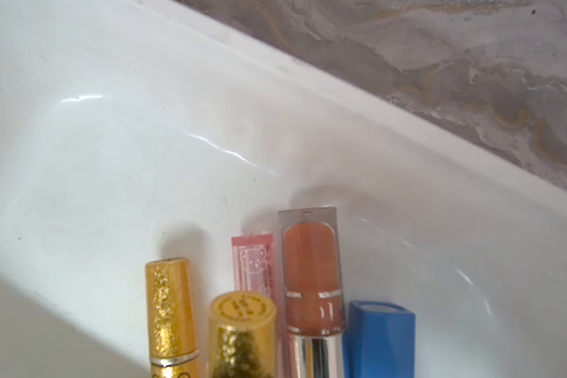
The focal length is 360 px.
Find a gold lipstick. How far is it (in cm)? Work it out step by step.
Pixel: (169, 283)
Endpoints: (150, 360), (196, 357)
Size in the image = sqrt((196 - 150)^2 + (360 - 357)^2) = 46 px
Real size: about 1.7 cm
Distance from the camera = focal length * real size / size in the image = 360 * 1.7 / 46 = 13.3 cm
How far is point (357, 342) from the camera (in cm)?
13.4
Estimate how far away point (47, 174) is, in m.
0.16
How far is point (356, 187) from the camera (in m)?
0.15
